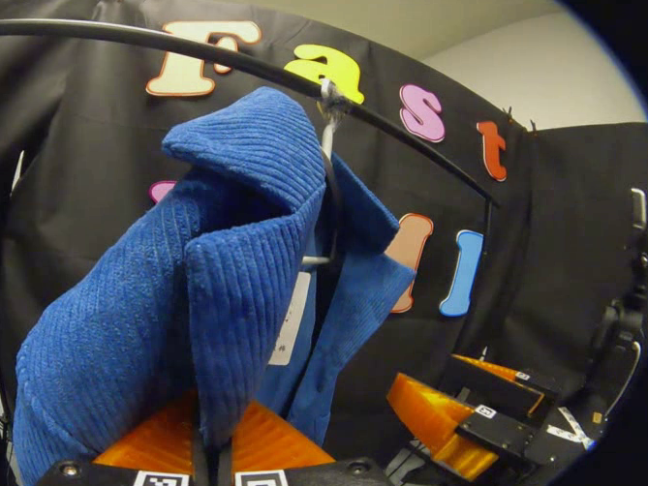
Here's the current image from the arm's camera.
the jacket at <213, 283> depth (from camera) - 8.1 cm.
